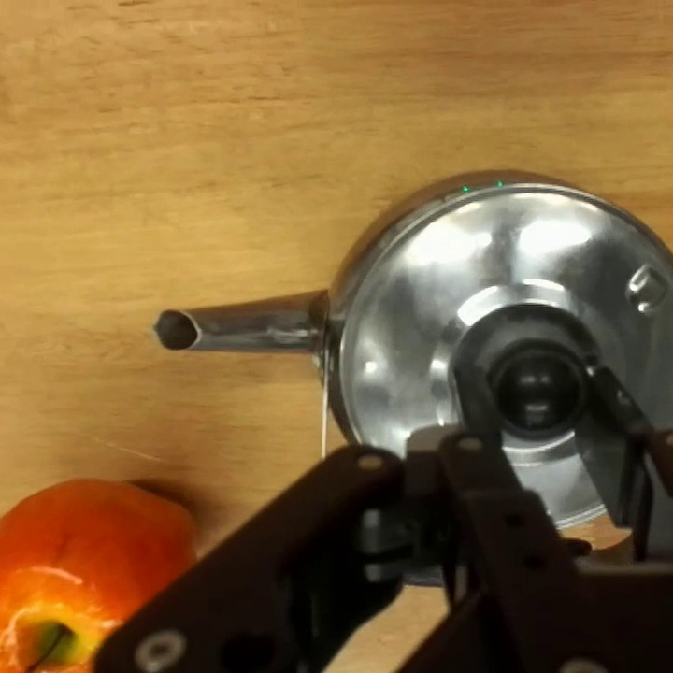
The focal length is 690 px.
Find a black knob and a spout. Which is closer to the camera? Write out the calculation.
Black knob: at (536, 377), depth ≈ 16.0 cm
Spout: at (270, 325), depth ≈ 21.0 cm
Comparison: 16.0 < 21.0
Closer to the camera: black knob
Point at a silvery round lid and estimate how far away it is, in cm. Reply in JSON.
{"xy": [503, 244], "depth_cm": 16.9}
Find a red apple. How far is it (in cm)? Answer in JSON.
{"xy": [78, 554], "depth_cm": 21.2}
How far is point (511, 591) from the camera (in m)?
0.082
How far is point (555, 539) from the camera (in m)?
0.093
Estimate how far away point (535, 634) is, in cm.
7.3
